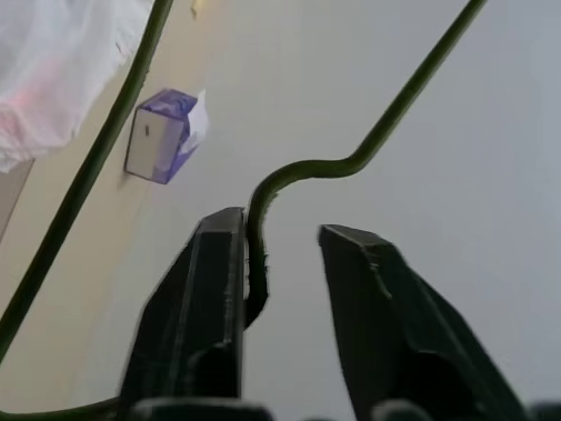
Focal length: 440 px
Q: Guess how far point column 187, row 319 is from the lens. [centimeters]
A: Approximately 6.1 centimeters.
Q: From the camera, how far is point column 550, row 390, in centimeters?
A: I'd estimate 71.7 centimeters.
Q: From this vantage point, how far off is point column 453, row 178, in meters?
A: It's about 0.725 meters away.
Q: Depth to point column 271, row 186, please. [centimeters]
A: 10.2 centimeters or so.
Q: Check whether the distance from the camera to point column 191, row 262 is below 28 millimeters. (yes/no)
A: No.
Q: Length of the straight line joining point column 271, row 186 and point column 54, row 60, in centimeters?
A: 25.3 centimeters
